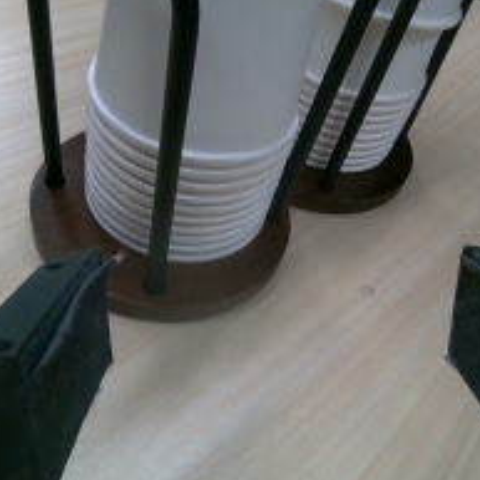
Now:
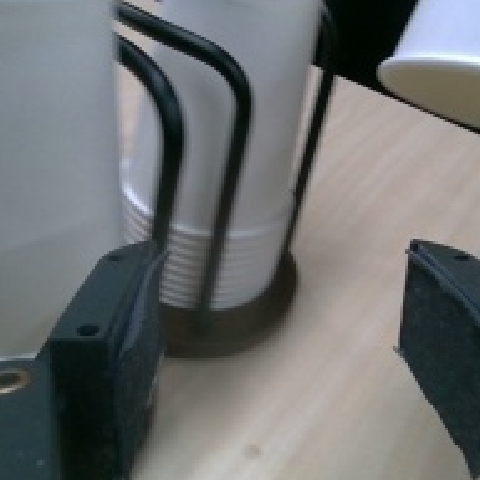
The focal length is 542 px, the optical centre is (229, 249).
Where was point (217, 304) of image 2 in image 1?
[345, 167]
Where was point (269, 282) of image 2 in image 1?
[385, 157]
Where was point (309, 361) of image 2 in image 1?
[417, 230]
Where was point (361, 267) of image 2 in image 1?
[467, 160]
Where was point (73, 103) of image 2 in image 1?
out of view
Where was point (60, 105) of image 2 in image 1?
out of view
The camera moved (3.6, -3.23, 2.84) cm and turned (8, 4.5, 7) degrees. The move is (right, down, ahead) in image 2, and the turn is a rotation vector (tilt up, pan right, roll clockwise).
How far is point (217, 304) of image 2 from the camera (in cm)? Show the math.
Match in image 1: (345, 167)
Lens distortion: small
Without the rotation = (345, 167) rotated by (-8, -4.5, -7) degrees = (294, 233)
Disparity in x = 294 - 217 = 77 px
Pixels from centre = 294 - 229 = 65 px
Depth = (focal length * move right - pixels from centre * move ahead) / disparity = (542 * 3.6 - 65 * 2.84) / 77 = (1951.2 - 184.6) / 77 = 1766.6 / 77 = 22.9 cm
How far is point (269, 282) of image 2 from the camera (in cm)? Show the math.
Match in image 1: (385, 157)
Lens distortion: small
Without the rotation = (385, 157) rotated by (-8, -4.5, -7) degrees = (330, 219)
Disparity in y = 219 - 282 = -63 px
Pixels from centre = 219 - 249 = -30 px
Depth = (focal length * move down - pixels from centre * move ahead) / disparity = (542 * (-3.23) - (-30) * 2.84) / (-63) = (-1750.66 - (-85.2)) / (-63) = -1665.46 / (-63) = 26.4 cm
